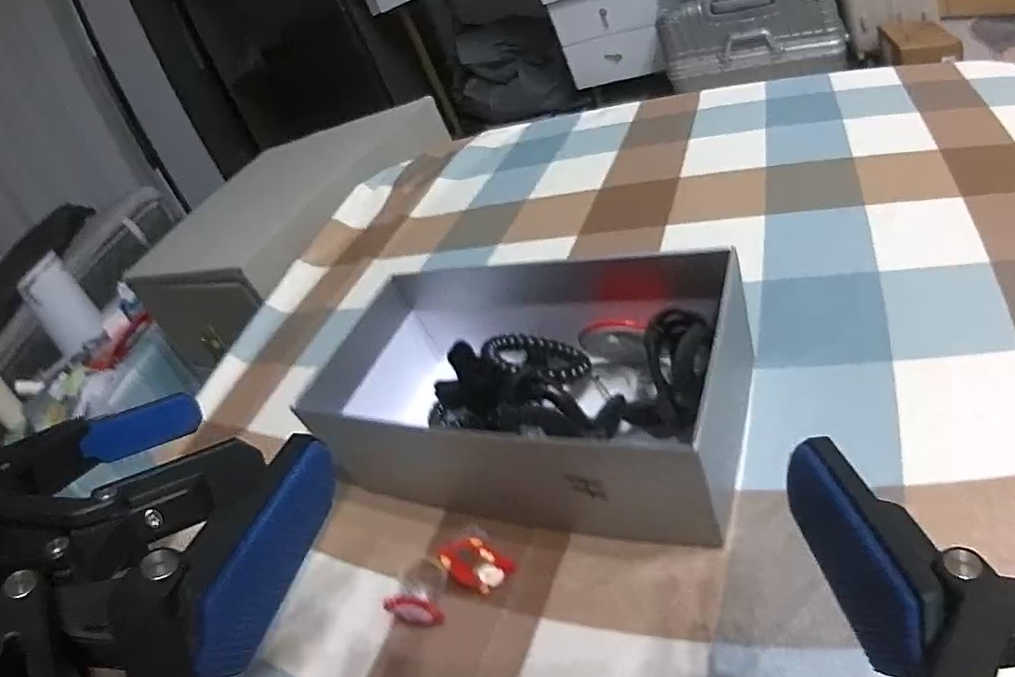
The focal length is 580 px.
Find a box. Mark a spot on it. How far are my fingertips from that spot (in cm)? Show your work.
Where the fingertips would meet: pixel (568, 435), depth ≈ 12.9 cm
Box: pixel (648, 490), depth ≈ 17.2 cm
Forward = object depth - fingertip depth = 17.2 - 12.9 = 4.3 cm
Right of the fingertips ≈ 2.6 cm
Down from the fingertips ≈ 3.1 cm
Total distance = √(forward² + right² + down²) = √(4.3² + 2.6² + 3.1²) = 5.9 cm
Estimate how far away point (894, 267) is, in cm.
26.2
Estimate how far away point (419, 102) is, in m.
0.70
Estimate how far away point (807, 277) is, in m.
0.28
